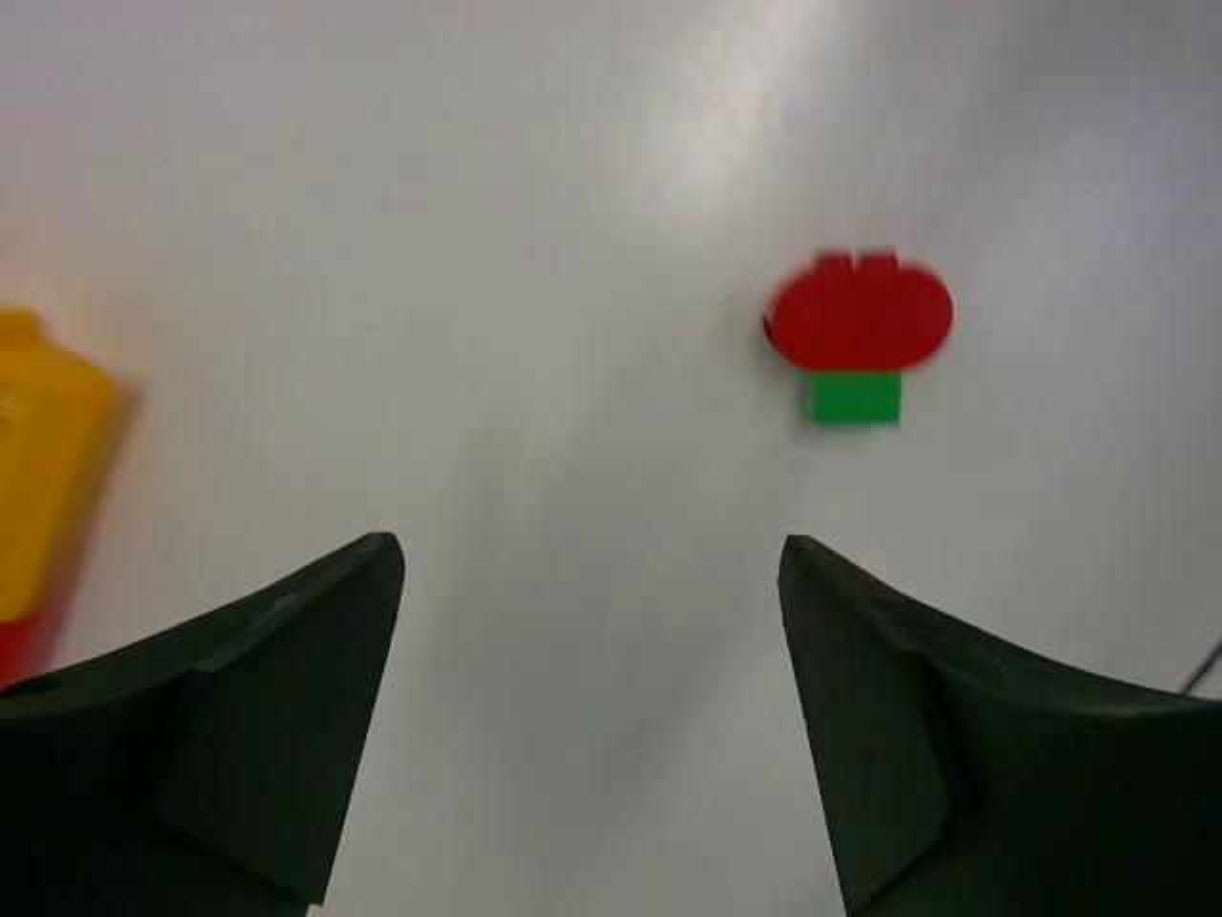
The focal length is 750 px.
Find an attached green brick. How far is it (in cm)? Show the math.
Position in the image: (842, 400)
Endpoints: (806, 399), (900, 399)
Apparent size = 900 - 806 = 94 px
Physical size ≈ 3.4 cm
Distance = focal length · physical size / apparent size = 750 · 3.4 / 94 = 27.1 cm
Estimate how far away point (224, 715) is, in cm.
8.6
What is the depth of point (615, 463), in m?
0.318
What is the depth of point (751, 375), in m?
0.304
